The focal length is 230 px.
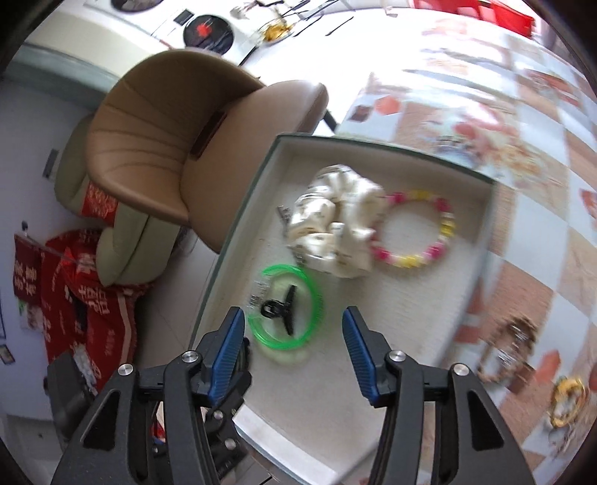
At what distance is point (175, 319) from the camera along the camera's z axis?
49.61 inches

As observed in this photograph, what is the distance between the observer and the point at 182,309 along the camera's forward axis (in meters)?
1.229

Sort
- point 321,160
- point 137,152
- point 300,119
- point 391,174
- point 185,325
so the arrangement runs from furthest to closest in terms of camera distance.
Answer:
point 185,325 > point 137,152 > point 300,119 > point 321,160 > point 391,174

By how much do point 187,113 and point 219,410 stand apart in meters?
0.810

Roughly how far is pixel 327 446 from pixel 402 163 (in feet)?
0.860

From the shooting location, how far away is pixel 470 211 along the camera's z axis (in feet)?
0.452

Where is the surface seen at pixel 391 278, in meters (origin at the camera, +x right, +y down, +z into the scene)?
(0.077, 0.018, 0.166)

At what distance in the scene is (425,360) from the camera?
13.9cm

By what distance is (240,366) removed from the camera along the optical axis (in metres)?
0.219

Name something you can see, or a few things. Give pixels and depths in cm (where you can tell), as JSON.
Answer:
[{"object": "tan chair", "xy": [179, 149], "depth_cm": 65.4}, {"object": "pink-and-yellow bead bracelet", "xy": [416, 227]}, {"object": "green bangle", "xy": [286, 305]}, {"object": "polka-dot scrunchie", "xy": [335, 227]}, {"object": "white-lined tray", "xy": [410, 335], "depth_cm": 15.0}]

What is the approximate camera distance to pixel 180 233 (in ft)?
4.282

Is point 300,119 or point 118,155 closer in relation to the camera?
point 300,119

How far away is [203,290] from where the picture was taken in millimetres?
1150

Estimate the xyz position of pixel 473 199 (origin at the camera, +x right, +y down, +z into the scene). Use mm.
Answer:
(139, -42, 132)

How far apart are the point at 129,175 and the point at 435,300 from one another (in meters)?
0.728

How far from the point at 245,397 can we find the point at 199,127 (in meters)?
0.779

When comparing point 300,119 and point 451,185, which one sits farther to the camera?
point 300,119

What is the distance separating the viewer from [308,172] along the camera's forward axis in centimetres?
22.5
